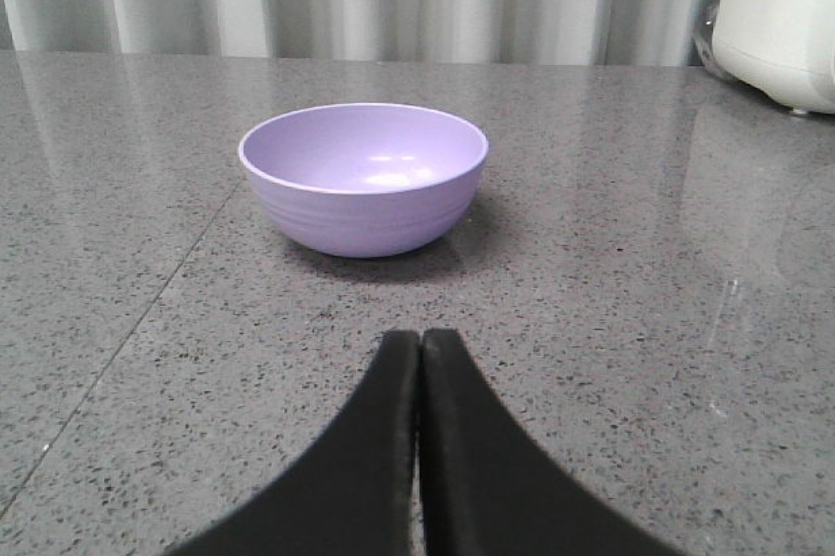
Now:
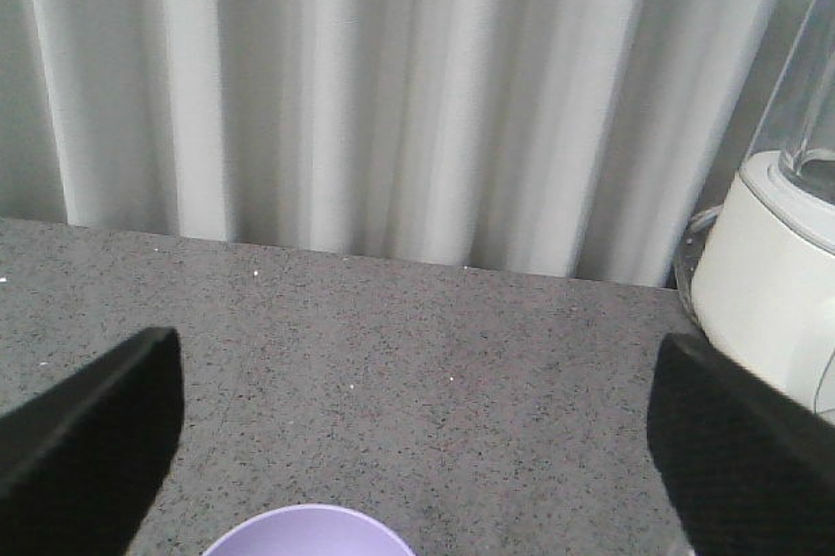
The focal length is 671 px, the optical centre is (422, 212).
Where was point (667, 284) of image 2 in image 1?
[691, 63]
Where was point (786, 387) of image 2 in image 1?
[809, 64]
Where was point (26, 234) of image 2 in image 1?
[84, 61]
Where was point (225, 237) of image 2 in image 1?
[265, 55]
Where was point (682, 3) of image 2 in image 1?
out of view
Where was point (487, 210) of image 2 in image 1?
[510, 10]
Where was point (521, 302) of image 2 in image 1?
[549, 77]
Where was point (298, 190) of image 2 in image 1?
[330, 6]
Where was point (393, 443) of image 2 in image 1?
hidden
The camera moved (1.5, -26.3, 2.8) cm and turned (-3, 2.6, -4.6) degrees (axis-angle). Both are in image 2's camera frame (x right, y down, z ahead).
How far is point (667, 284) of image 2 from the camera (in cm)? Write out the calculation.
In image 1: (691, 63)
Lens distortion: small
Corrected for the turn = (691, 63) rotated by (3, -2.6, 4.6) degrees = (672, 50)
Disparity in y = 50 - 284 = -234 px
Pixels from centre = 50 - 212 = -162 px
Depth = (focal length * move down - pixels from centre * move ahead) / disparity = (671 * (-26.3) - (-162) * 2.8) / (-234) = (-17647.3 - (-453.6)) / (-234) = -17193.7 / (-234) = 73.5 cm
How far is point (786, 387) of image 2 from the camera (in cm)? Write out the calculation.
In image 1: (809, 64)
Lens distortion: small
Corrected for the turn = (809, 64) rotated by (3, -2.6, 4.6) degrees = (785, 61)
Disparity in y = 61 - 387 = -326 px
Pixels from centre = 61 - 212 = -151 px
Depth = (focal length * move down - pixels from centre * move ahead) / disparity = (671 * (-26.3) - (-151) * 2.8) / (-326) = (-17647.3 - (-422.8)) / (-326) = -17224.5 / (-326) = 52.8 cm
